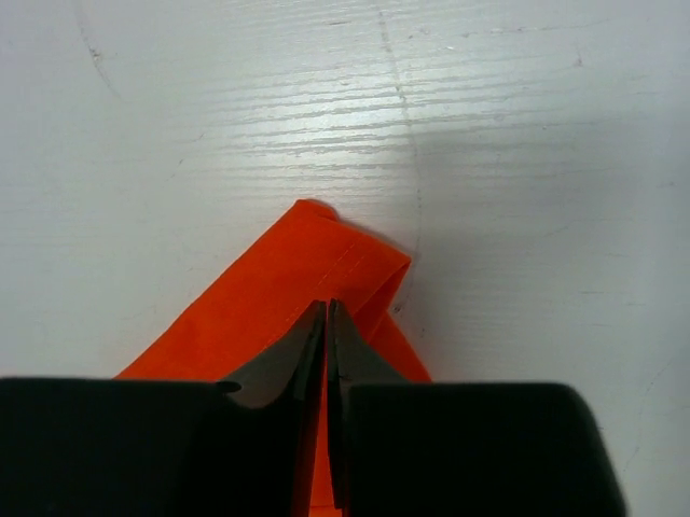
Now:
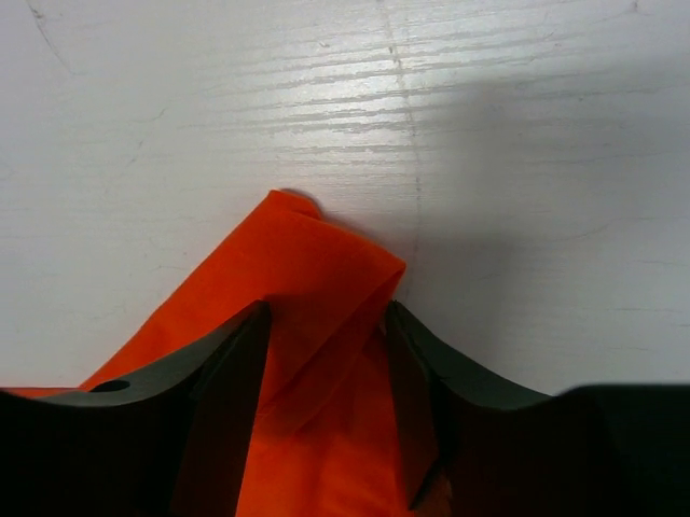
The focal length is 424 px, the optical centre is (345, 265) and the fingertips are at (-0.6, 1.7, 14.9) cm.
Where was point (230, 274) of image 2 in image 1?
[259, 272]
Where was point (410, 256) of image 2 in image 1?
[413, 252]
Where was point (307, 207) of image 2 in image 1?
[329, 213]
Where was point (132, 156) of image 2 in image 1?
[171, 172]
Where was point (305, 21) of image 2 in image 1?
[328, 64]
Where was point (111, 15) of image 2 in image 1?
[161, 55]
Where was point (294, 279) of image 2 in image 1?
[318, 274]
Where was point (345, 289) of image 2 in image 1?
[362, 281]
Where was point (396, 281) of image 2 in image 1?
[403, 272]
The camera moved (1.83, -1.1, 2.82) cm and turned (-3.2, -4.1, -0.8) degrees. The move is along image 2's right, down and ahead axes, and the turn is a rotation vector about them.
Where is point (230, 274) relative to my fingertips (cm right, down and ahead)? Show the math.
Match in image 1: (259, 272)
Lens distortion: small
Without the rotation = (259, 272) rotated by (3.2, 4.1, 0.8) degrees = (290, 247)
Parallax in x = 290 - 230 = 60 px
Pixels from centre = 290 - 345 = -55 px
Depth = (focal length · move right - pixels from centre · move ahead) / parallax = (424 · 1.83 - (-55) · 2.82) / 60 = (775.92 - (-155.1)) / 60 = 931.02 / 60 = 15.5 cm
Right of the camera = (x - centre x) · depth / focal length = (230 - 345) · 15.5 / 424 = -4.2 cm
Down from the camera = (y - centre y) · depth / focal length = (274 - 265) · 15.5 / 424 = 0.3 cm
From the fingertips = (right, down, depth) - fingertips = (-4.2, 0.3, 15.5) - (-0.6, 1.7, 14.9) = (-3.6, -1.4, 0.6) cm
Would the fingertips close on that exact spot? maybe
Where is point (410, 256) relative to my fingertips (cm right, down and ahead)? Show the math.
Match in image 1: (413, 252)
Lens distortion: small
Without the rotation = (413, 252) rotated by (3.2, 4.1, 0.8) degrees = (445, 229)
Parallax in x = 445 - 410 = 35 px
Pixels from centre = 445 - 345 = 100 px
Depth = (focal length · move right - pixels from centre · move ahead) / parallax = (424 · 1.83 - 100 · 2.82) / 35 = (775.92 - 282) / 35 = 493.92 / 35 = 14.1 cm
Right of the camera = (x - centre x) · depth / focal length = (410 - 345) · 14.1 / 424 = 2.2 cm
Down from the camera = (y - centre y) · depth / focal length = (256 - 265) · 14.1 / 424 = -0.3 cm
From the fingertips = (right, down, depth) - fingertips = (2.2, -0.3, 14.1) - (-0.6, 1.7, 14.9) = (2.8, -2.0, -0.8) cm
Would the fingertips close on that exact spot? no
